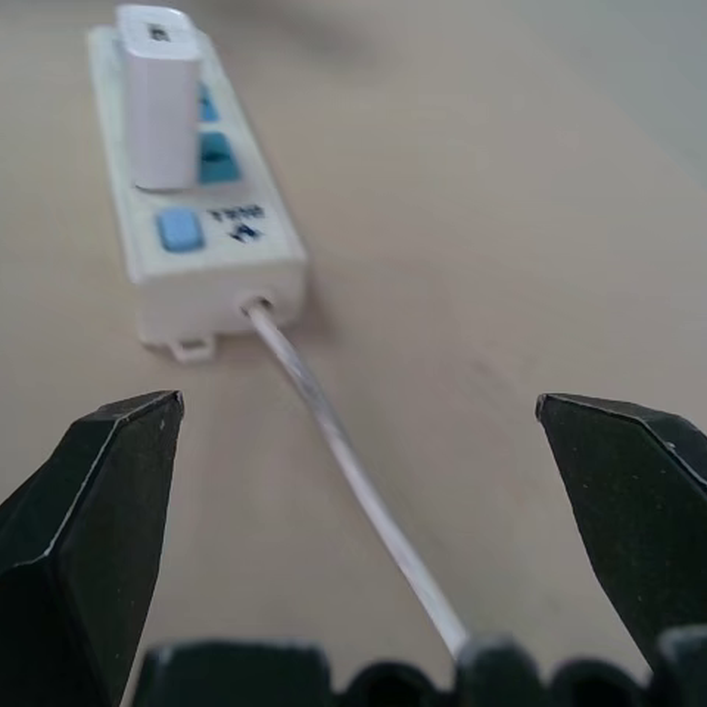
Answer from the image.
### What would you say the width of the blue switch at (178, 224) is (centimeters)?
I'd estimate 1.4 cm.

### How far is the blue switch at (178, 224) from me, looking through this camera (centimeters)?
It's 20.1 cm away.

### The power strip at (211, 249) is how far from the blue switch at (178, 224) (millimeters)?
Straight line: 14 mm.

